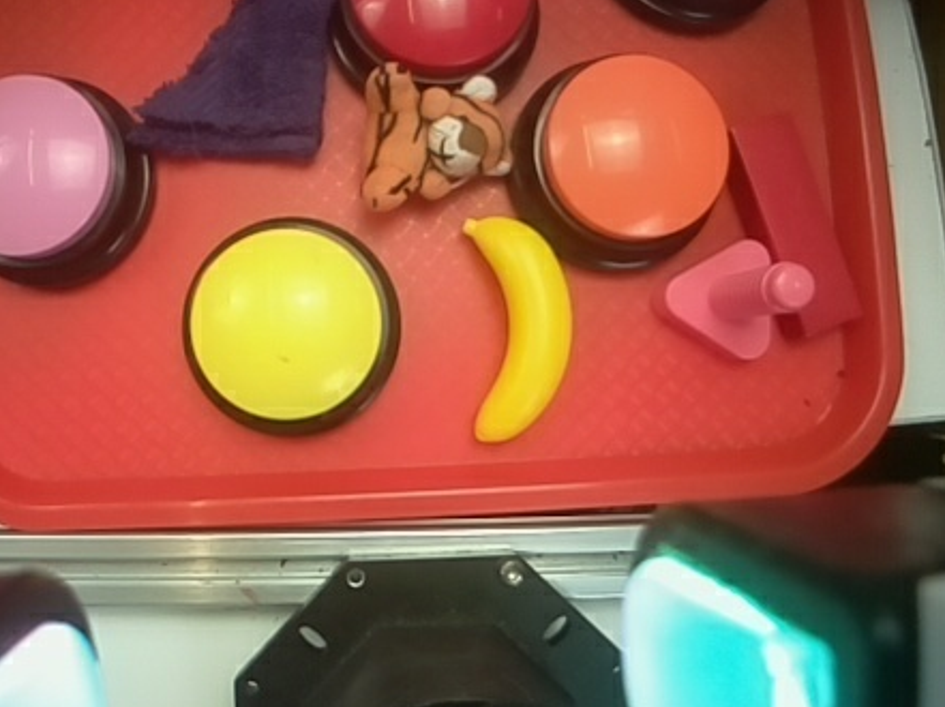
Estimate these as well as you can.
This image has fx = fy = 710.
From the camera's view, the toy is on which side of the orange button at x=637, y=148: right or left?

Left.

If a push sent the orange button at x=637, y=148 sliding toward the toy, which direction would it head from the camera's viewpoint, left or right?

Left.

